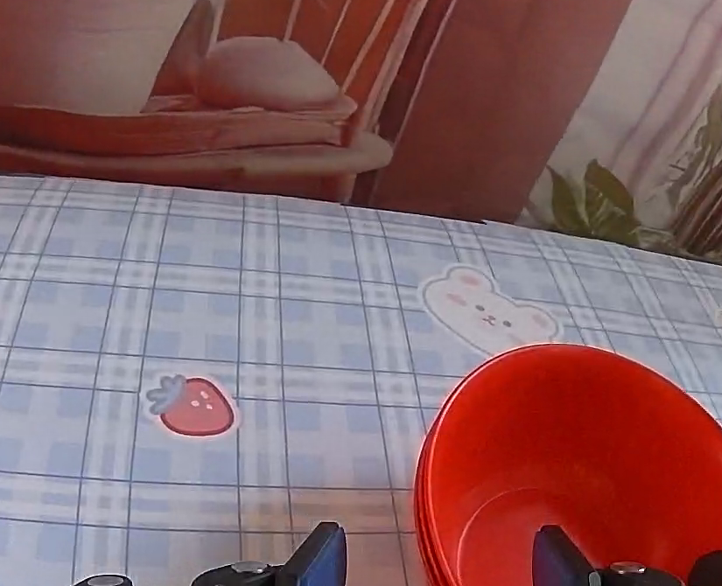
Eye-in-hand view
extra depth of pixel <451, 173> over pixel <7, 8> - 146 millimetres
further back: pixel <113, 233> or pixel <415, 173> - pixel <415, 173>
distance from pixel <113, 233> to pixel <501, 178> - 276 millimetres
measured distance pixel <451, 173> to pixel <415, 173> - 25 millimetres
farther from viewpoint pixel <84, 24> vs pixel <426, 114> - pixel <426, 114>
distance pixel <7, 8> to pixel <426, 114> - 261 millimetres
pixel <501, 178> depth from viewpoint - 441 millimetres
